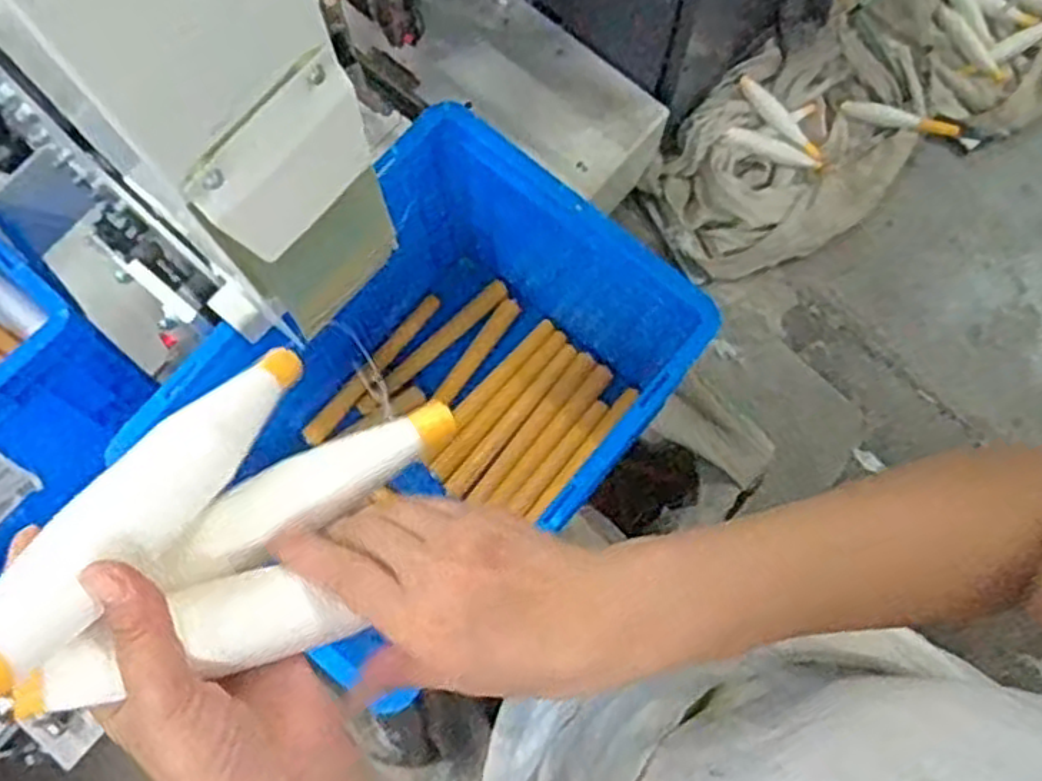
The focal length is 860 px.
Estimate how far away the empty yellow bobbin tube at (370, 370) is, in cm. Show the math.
Opposite edges: (439, 298), (307, 444)
Real size ≈ 20.8 cm
Size in the image = √((439 - 307)² + (444 - 298)²) = 197 px
Depth = focal length × real size / size in the image = 860 × 20.8 / 197 = 90.8 cm
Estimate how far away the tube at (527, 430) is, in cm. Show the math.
Opposite edges: (474, 474), (593, 369)
Real size ≈ 17.0 cm
Size in the image = √((593 - 474)² + (474 - 369)²) = 159 px
Depth = focal length × real size / size in the image = 860 × 17.0 / 159 = 91.9 cm
